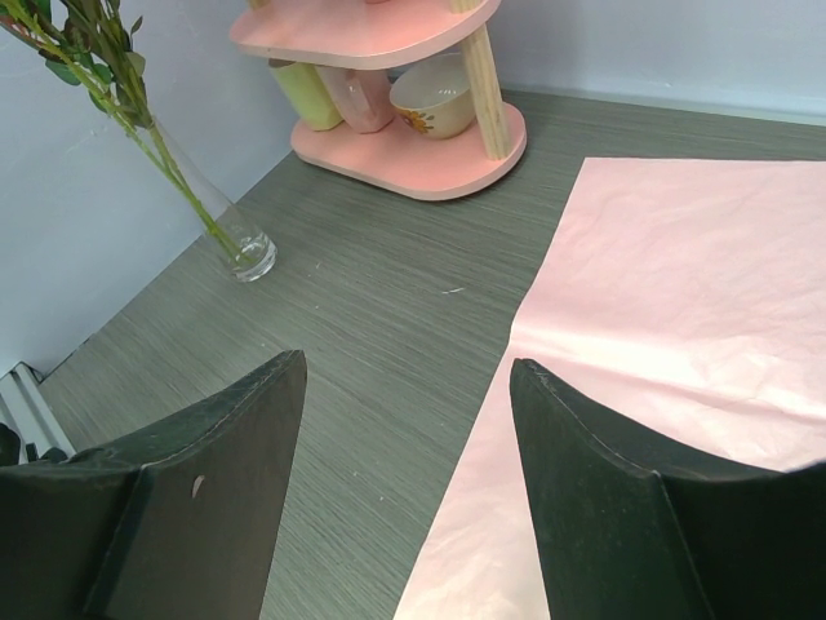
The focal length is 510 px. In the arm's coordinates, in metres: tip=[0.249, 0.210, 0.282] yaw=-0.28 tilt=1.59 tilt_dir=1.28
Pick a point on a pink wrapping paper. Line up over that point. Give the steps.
Pink wrapping paper: pixel (675, 302)
Where the gripper would land: (539, 581)
Error right in the picture ≈ 0.148 m
Error up in the picture ≈ 0.199 m
Picture right, in the arm's axes = (cos(yaw), sin(yaw)) = (cos(-0.28), sin(-0.28)) = (0.961, -0.276)
Picture up, in the arm's axes = (-sin(yaw), cos(yaw)) = (0.276, 0.961)
Move = error right × picture right + error up × picture up = 0.148 × (0.961, -0.276) + 0.199 × (0.276, 0.961) = (0.197, 0.150) m
Target = tip + move = (0.249, 0.210) + (0.197, 0.150) = (0.446, 0.360) m
Length of the move = √(0.197² + 0.150²) = 0.248 m
Lined up before moving (within 0.02 m)? 0.248 ≥ 0.02, so no
